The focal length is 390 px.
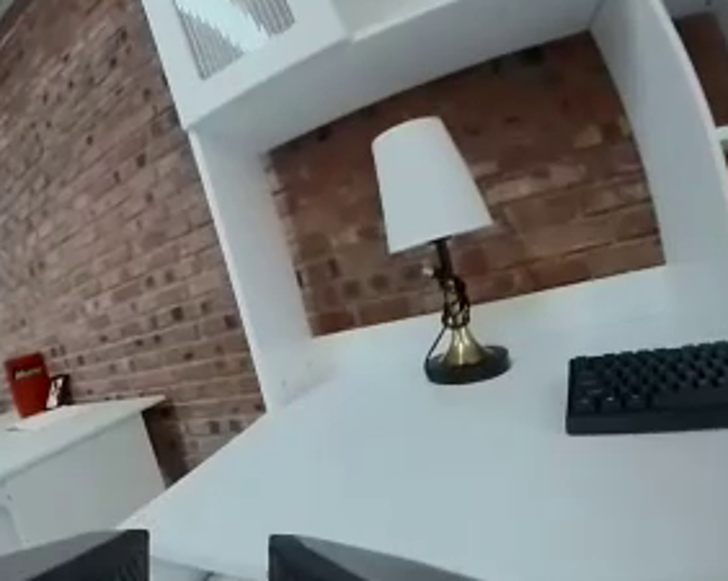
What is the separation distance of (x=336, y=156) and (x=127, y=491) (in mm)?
1011

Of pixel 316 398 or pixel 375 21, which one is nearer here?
pixel 375 21

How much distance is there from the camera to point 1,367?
1310 mm

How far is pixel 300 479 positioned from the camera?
0.373 m

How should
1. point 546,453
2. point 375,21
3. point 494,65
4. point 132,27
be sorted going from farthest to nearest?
1. point 132,27
2. point 494,65
3. point 375,21
4. point 546,453

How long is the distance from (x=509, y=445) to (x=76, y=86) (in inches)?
59.20

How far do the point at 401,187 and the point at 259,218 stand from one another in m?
0.301

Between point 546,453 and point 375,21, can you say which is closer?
point 546,453

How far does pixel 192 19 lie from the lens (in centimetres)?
57.1

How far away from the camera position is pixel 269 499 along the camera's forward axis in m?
0.336

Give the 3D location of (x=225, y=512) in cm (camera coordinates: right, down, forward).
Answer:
(-11.8, 21.0, 31.5)

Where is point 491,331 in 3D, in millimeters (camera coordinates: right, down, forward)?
(234, 70, 743)

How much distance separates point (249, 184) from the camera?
74.9 centimetres

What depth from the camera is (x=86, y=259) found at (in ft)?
3.541

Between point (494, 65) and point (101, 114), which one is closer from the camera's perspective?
point (494, 65)

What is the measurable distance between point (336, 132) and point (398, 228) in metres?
0.377

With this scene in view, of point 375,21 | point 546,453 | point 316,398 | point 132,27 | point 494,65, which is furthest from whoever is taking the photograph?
point 132,27

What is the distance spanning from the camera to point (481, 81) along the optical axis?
2.594 ft

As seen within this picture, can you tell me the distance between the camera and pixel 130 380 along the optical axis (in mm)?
1087

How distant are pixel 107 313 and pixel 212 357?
0.444 meters

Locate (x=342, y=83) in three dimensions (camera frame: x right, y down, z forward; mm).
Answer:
(-19, -351, 657)

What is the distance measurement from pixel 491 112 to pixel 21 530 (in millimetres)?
1323

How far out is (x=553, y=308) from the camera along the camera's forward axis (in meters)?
0.728
